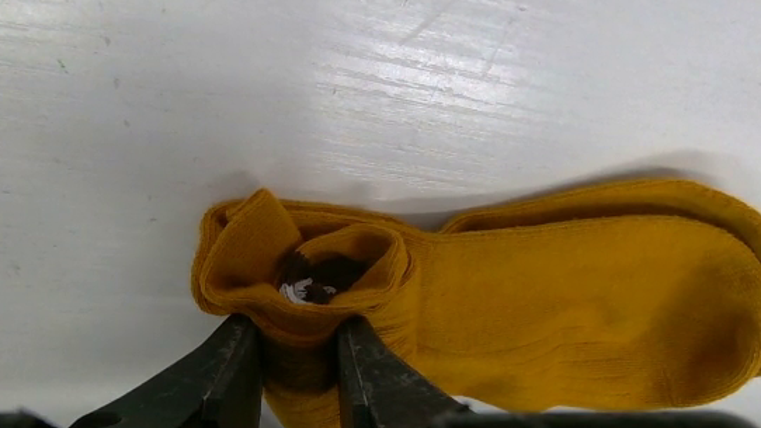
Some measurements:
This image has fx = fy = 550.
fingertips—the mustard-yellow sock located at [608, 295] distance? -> 9.4 cm in a straight line.
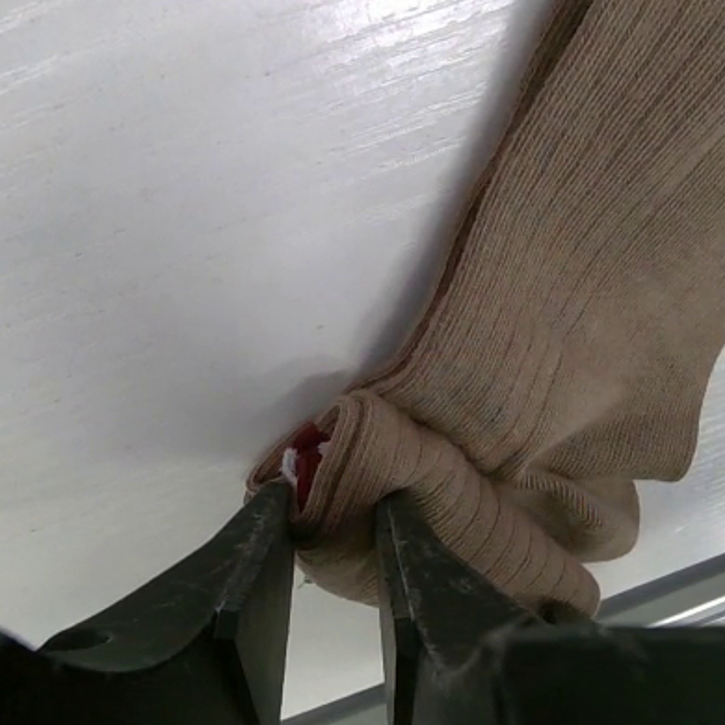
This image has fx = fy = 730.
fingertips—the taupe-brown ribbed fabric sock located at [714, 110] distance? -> 9.7 cm in a straight line.
